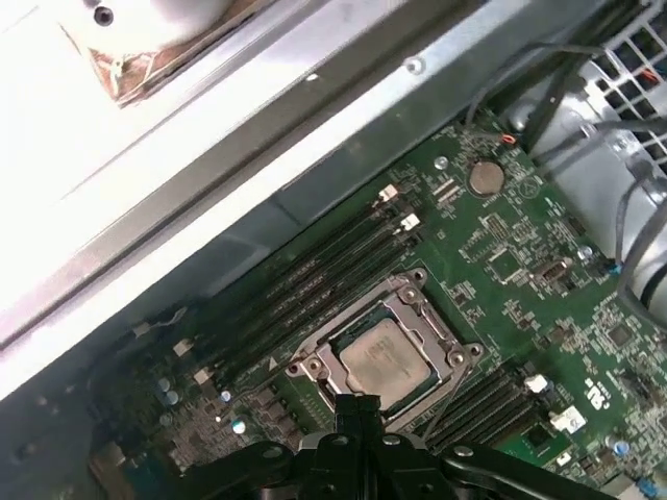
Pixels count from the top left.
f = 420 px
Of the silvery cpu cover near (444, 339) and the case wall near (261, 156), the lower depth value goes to the case wall.
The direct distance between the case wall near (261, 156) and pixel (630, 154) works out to 26 centimetres.
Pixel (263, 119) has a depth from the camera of 10 centimetres.
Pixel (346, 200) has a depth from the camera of 25 centimetres.
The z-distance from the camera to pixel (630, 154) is 26 centimetres.
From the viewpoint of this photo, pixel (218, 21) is 27 centimetres away.
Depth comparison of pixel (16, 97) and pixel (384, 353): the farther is pixel (16, 97).
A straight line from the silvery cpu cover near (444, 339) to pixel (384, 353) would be 4 centimetres long.
